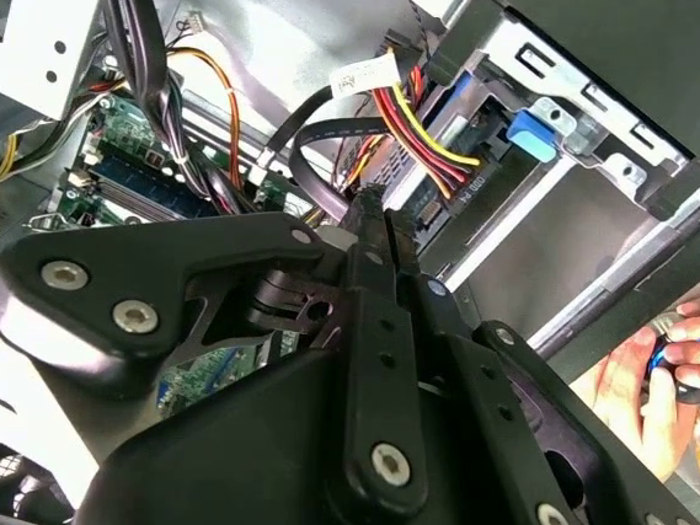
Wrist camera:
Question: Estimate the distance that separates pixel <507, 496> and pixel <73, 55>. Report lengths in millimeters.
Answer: 162

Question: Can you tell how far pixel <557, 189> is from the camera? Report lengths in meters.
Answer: 0.267

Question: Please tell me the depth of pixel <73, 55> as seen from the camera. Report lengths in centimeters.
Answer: 14.5

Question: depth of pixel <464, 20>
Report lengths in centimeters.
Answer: 13.5

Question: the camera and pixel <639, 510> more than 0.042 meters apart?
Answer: yes

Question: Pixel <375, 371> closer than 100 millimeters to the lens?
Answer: yes

